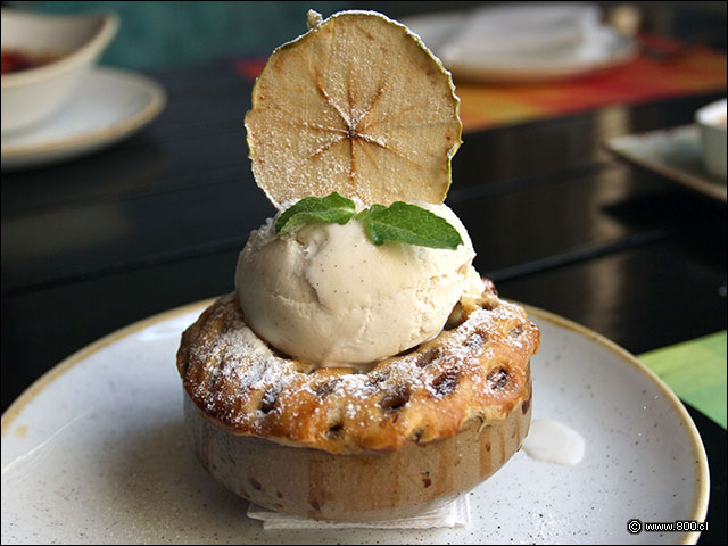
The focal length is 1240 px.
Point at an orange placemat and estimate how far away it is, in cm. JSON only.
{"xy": [576, 91], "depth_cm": 93.2}
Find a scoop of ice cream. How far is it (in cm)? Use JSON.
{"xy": [349, 291], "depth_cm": 39.5}
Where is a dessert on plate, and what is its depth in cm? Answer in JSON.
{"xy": [355, 298], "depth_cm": 39.6}
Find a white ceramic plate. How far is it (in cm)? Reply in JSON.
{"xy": [523, 63], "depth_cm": 96.0}
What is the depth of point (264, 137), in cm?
42.1
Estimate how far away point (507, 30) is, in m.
1.027
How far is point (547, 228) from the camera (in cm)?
61.4
